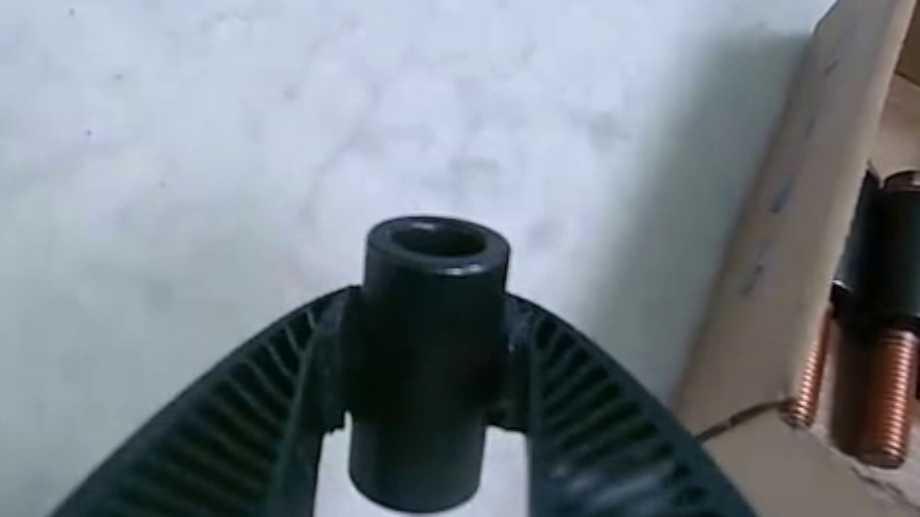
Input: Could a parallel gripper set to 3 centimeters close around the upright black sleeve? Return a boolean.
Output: true
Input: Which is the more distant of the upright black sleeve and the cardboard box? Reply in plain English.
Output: Of the upright black sleeve and the cardboard box, the more remote from the camera is the cardboard box.
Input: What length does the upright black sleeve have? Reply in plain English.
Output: A ruler laid along the upright black sleeve would read about 4.2 centimeters.
